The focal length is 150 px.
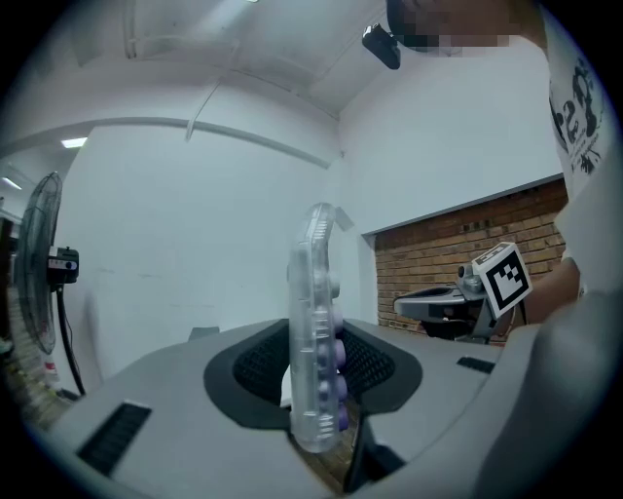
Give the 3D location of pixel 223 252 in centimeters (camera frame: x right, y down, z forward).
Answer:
(-56.4, 2.8, 85.1)

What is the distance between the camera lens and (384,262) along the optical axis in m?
1.256

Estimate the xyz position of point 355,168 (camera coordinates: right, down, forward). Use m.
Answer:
(0.452, -0.837, 1.385)

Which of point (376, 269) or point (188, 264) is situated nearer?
point (188, 264)

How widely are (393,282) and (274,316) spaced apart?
3.302 feet

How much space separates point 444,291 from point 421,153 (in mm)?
1235

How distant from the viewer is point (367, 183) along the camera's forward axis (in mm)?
1269

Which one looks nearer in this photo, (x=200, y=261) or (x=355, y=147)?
(x=200, y=261)

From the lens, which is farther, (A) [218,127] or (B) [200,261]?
(A) [218,127]

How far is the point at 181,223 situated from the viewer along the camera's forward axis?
2.394 feet

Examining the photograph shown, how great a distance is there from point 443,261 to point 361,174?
105.3 centimetres

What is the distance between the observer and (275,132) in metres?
1.130

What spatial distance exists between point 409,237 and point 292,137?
4.591 feet

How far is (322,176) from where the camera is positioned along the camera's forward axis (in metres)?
1.408

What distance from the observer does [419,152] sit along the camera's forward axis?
87.6cm

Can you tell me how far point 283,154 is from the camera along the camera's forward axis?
120.1 cm

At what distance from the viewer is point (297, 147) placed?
4.041 ft

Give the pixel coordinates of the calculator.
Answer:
(316, 321)
